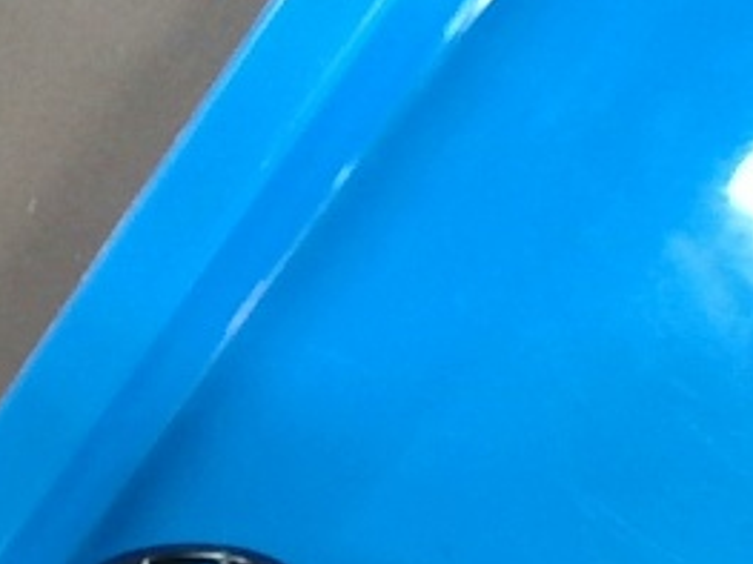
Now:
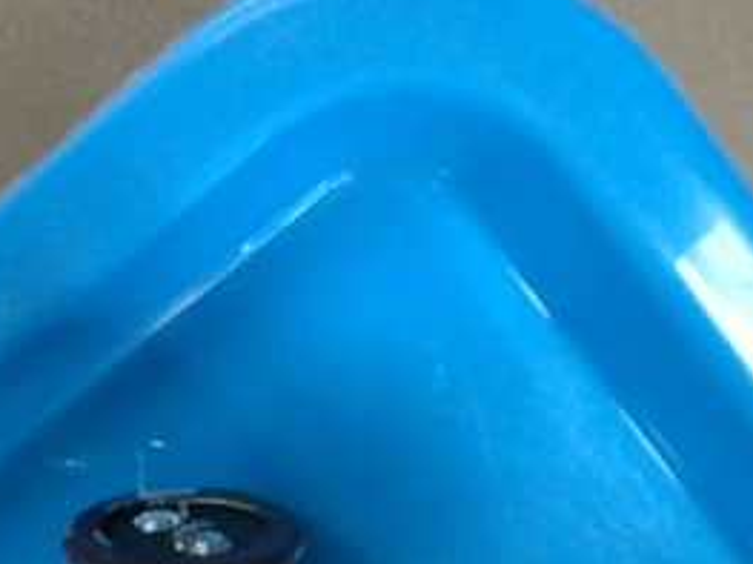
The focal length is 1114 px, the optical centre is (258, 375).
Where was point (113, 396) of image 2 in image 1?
[467, 53]
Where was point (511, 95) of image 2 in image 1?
out of view
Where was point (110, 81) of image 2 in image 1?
out of view
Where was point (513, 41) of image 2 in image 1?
out of view
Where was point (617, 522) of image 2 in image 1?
out of view
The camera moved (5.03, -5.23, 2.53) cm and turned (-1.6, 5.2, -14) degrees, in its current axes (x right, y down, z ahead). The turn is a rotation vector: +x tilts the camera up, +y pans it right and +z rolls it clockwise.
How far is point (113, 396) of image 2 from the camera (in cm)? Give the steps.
Same point in image 1: (467, 53)
Lens distortion: small
Without the rotation = (467, 53) rotated by (1.6, -5.2, 14) degrees = (440, 72)
Disparity in x = 440 - 113 = 327 px
Pixels from centre = 440 - 258 = 182 px
Depth = (focal length * move right - pixels from centre * move ahead) / disparity = (1114 * 5.03 - 182 * 2.53) / 327 = (5603.42 - 460.46) / 327 = 5142.96 / 327 = 15.7 cm
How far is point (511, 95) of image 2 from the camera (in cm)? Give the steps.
Same point in image 1: out of view, so can't triangulate
Depth ~ 11.5 cm
